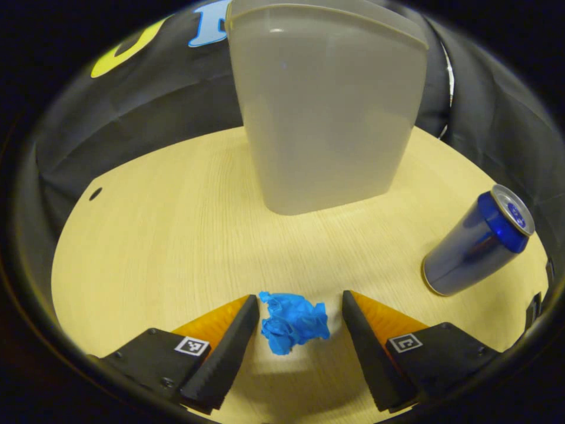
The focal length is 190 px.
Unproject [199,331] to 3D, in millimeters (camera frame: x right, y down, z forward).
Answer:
(-53, 82, 86)

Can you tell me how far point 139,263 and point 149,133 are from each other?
0.521 m

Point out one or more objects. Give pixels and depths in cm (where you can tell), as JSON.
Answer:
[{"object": "wooden desktop", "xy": [168, 236]}, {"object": "blue crumpled paper", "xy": [293, 322]}, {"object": "grey bin", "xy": [327, 112], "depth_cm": 11.7}, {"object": "blue pop can", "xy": [477, 241]}]

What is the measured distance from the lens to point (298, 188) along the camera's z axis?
191 millimetres

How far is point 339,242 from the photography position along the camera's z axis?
7.79 inches

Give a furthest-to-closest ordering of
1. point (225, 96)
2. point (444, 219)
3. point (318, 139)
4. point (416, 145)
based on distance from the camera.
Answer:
point (225, 96), point (416, 145), point (444, 219), point (318, 139)

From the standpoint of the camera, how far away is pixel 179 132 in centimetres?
50.1

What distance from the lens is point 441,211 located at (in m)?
0.214

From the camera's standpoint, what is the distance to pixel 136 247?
0.722 ft

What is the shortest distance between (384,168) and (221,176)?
25.8 cm

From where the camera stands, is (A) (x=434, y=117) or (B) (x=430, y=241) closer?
(B) (x=430, y=241)

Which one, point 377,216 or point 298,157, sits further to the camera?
point 377,216

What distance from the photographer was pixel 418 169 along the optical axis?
29.7 cm

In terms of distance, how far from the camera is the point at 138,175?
0.370 meters

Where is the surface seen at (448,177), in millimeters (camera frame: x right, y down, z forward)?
(349, -87, 279)

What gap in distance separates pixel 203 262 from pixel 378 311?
0.597 ft

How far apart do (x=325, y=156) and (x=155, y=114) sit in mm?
589

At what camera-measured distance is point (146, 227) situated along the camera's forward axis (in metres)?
0.246
